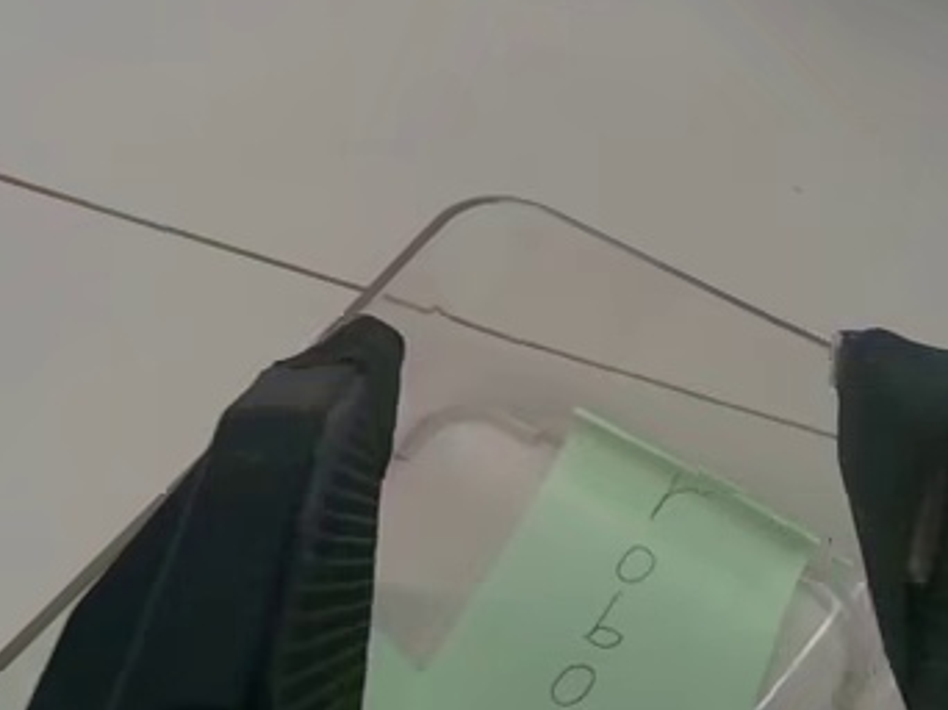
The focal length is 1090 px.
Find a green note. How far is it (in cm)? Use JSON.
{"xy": [605, 661], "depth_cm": 18.4}
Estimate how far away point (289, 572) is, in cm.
6.4
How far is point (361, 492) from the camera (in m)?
0.08
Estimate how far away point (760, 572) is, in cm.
20.4
